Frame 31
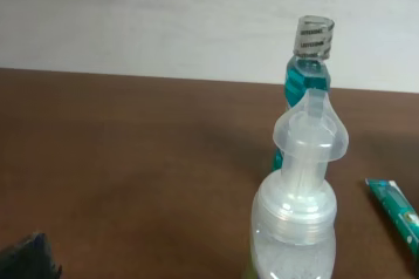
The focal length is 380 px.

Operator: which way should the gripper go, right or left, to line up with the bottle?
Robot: right
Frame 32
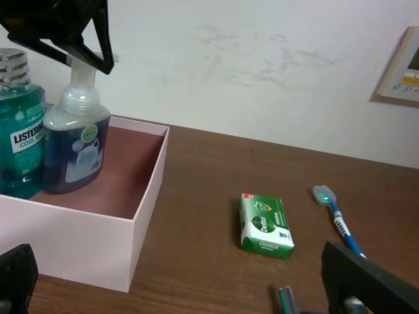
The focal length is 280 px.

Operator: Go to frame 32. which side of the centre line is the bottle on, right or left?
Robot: left
